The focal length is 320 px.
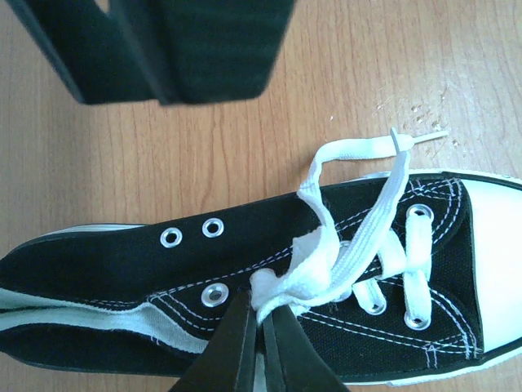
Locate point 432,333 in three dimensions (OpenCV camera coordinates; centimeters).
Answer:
(6.5, 5.0, 11.7)

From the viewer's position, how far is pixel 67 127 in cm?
17.6

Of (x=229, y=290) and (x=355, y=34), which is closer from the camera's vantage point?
(x=229, y=290)

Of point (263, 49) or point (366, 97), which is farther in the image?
point (366, 97)

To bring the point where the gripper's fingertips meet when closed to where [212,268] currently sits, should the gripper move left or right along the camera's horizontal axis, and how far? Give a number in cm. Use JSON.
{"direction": "left", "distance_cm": 1.8}

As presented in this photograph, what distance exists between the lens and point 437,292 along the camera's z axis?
118 mm

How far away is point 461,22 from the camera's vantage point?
17.6 cm

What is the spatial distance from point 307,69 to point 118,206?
0.126m

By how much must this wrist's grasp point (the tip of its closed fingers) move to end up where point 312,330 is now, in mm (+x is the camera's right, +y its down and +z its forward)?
(19, 13, 19)

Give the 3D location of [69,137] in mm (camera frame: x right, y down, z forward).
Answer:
(-104, -34, 175)

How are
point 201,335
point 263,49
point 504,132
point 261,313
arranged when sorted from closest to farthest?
point 263,49, point 261,313, point 201,335, point 504,132

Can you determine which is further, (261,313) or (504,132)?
(504,132)

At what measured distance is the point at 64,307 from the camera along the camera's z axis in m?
0.121

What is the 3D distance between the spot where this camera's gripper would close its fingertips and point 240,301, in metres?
0.013

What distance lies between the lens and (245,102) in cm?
17.4

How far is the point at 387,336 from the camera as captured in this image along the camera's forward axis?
0.116 metres

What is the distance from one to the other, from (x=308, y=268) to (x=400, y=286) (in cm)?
5.0

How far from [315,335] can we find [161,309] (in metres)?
0.056

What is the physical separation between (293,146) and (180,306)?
0.099m

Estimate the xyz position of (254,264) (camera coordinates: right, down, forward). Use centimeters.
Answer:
(-0.1, 2.5, 12.2)

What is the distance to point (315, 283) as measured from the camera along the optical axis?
90 mm

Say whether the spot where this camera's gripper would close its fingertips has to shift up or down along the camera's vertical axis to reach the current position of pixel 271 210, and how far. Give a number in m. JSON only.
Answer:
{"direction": "up", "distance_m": 0.029}

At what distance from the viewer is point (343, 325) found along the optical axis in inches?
4.54

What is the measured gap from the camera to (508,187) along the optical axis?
12.4cm

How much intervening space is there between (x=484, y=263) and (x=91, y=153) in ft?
0.625

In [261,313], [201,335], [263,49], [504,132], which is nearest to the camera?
[263,49]

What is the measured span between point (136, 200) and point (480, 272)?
0.519ft
